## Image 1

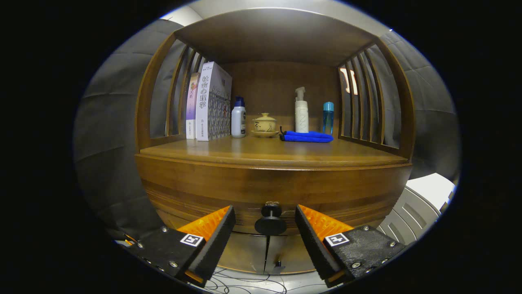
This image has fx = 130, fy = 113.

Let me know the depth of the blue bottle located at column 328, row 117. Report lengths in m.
Depth: 0.380m.
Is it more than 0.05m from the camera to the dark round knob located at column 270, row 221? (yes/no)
Yes.
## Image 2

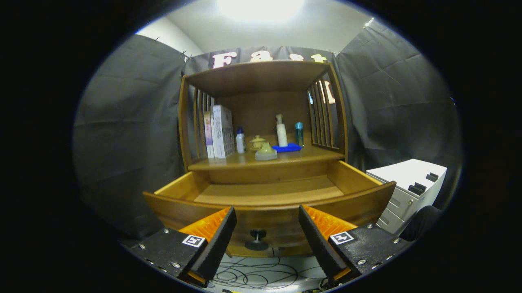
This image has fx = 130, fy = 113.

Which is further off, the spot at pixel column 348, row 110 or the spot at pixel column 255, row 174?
The more distant is the spot at pixel column 348, row 110.
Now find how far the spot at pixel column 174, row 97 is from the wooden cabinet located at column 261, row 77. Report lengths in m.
Somewhere around 0.921m.
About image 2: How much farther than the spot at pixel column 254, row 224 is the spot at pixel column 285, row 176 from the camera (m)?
by 0.323m
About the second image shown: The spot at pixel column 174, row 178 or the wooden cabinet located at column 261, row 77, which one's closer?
The nearer one is the wooden cabinet located at column 261, row 77.
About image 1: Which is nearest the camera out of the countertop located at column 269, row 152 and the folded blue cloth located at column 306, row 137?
It's the countertop.
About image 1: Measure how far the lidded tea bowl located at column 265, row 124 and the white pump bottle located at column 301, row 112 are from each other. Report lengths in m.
Just about 0.129m.
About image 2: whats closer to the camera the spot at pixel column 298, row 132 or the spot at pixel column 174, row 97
The closer one is the spot at pixel column 298, row 132.
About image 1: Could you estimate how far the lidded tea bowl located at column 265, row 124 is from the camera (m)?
I'd estimate 0.370m.
